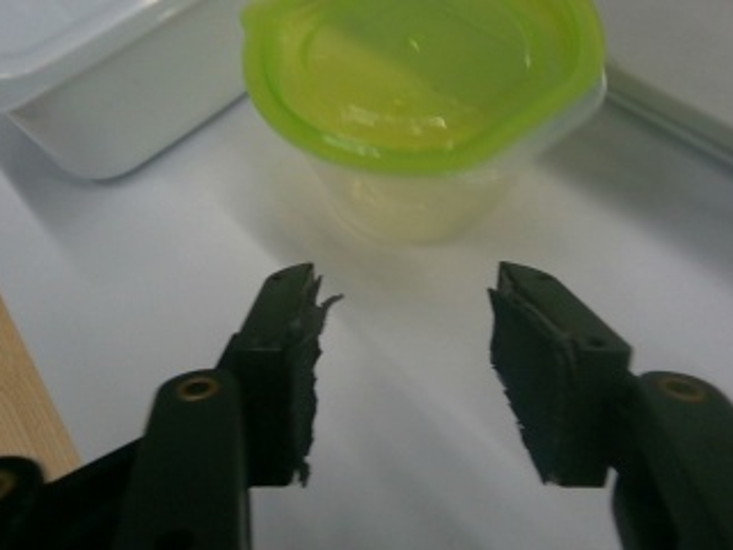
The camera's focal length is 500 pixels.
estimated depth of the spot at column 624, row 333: 16.4 centimeters
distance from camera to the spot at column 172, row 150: 22.9 centimeters
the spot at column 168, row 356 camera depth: 18.1 centimeters
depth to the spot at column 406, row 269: 18.5 centimeters
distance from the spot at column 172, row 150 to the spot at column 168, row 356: 10.1 centimeters
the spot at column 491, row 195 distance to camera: 19.5 centimeters
